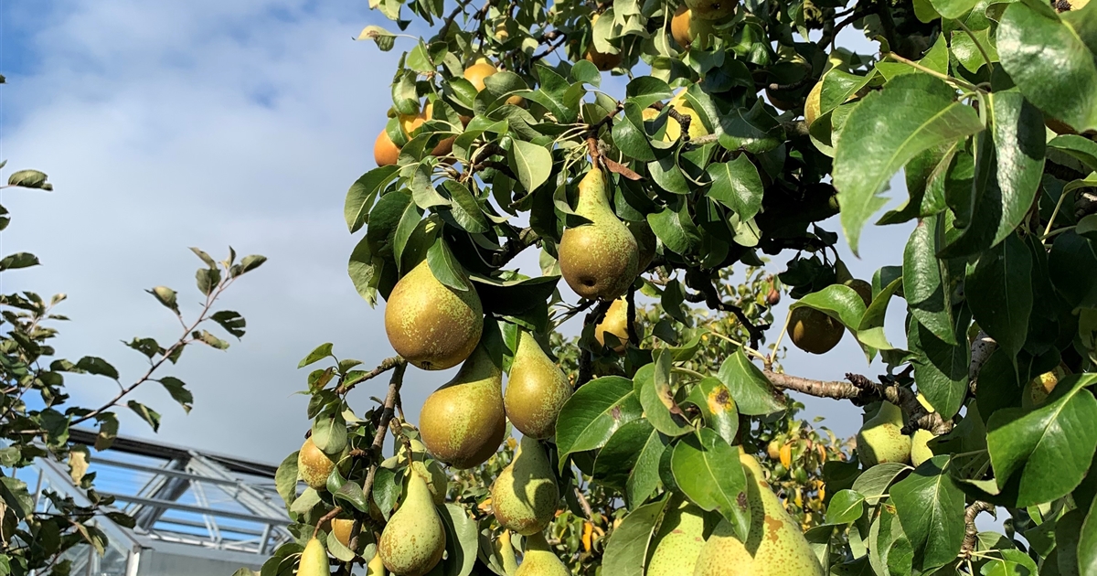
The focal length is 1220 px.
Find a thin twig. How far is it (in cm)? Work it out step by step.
Pixel: (372, 373)
Endpoints: (335, 393), (401, 357)
Size in the image = sqrt((401 - 335)^2 + (393 - 357)^2) = 75 px
Actual size ≈ 6.3 cm
Depth = focal length * actual size / size in the image = 1220 * 6.3 / 75 = 102.5 cm
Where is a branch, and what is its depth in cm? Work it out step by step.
Pixel: (866, 396)
Endpoints: (764, 369), (951, 421)
Size in the image = sqrt((951 - 764)^2 + (421 - 369)^2) = 194 px
Actual size ≈ 14.1 cm
Depth = focal length * actual size / size in the image = 1220 * 14.1 / 194 = 88.7 cm
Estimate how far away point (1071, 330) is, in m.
0.678
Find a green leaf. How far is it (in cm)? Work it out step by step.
Pixel: (893, 142)
Endpoints: (838, 201), (943, 82)
Size in the image = sqrt((943 - 838)^2 + (201 - 82)^2) = 159 px
Actual size ≈ 7.4 cm
Depth = focal length * actual size / size in the image = 1220 * 7.4 / 159 = 56.8 cm
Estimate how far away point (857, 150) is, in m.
0.563
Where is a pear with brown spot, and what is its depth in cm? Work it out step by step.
Pixel: (598, 245)
Endpoints: (591, 168), (602, 298)
Size in the image = sqrt((602 - 591)^2 + (298 - 168)^2) = 130 px
Actual size ≈ 9.5 cm
Depth = focal length * actual size / size in the image = 1220 * 9.5 / 130 = 89.2 cm
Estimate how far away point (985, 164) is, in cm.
57.5
